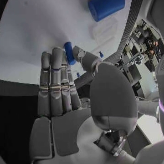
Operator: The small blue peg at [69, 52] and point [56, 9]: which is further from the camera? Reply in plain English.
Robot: Checking the small blue peg at [69, 52] against point [56, 9], the farther from the camera turns out to be the small blue peg at [69, 52].
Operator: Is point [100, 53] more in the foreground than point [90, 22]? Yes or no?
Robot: No
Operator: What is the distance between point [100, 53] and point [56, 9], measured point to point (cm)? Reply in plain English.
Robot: From point [100, 53] to point [56, 9] it is 19.4 cm.
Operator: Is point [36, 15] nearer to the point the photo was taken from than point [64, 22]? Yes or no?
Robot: Yes
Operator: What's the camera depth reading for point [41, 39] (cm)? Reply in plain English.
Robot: Point [41, 39] appears at a camera distance of 8.5 cm.
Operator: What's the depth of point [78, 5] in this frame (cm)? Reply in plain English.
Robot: From the viewpoint of this photo, point [78, 5] is 6.6 cm away.
